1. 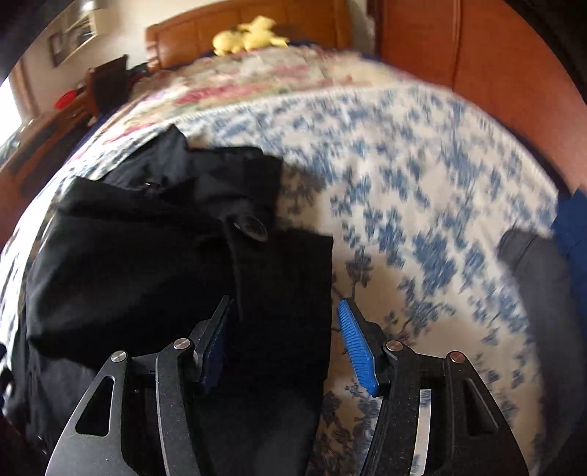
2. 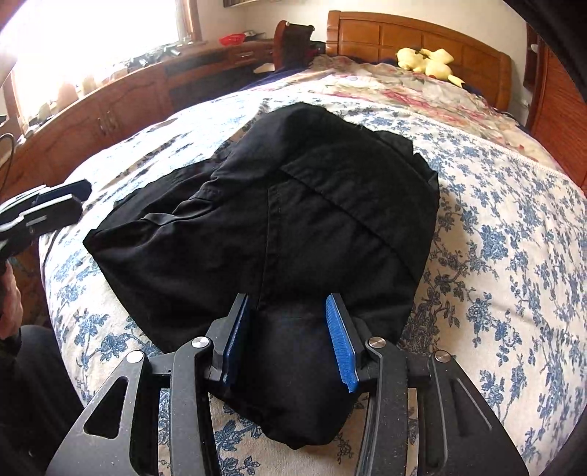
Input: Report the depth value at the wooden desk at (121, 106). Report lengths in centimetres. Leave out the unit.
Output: 70.3
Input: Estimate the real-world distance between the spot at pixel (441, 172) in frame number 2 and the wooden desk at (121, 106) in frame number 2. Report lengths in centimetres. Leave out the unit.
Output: 124.0
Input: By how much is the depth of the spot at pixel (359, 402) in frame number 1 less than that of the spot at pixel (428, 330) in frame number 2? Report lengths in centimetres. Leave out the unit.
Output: 2.4
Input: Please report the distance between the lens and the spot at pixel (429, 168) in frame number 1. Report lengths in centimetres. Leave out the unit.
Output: 25.4
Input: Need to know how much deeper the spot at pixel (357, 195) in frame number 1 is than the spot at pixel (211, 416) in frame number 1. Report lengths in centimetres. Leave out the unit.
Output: 12.7
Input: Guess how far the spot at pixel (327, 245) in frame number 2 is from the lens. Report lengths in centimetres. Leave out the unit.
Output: 12.9
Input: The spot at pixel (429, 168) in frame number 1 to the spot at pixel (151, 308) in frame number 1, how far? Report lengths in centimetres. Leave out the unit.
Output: 34.2
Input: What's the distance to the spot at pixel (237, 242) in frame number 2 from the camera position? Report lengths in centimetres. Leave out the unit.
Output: 13.1
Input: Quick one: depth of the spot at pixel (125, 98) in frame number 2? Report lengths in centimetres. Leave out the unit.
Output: 69.9
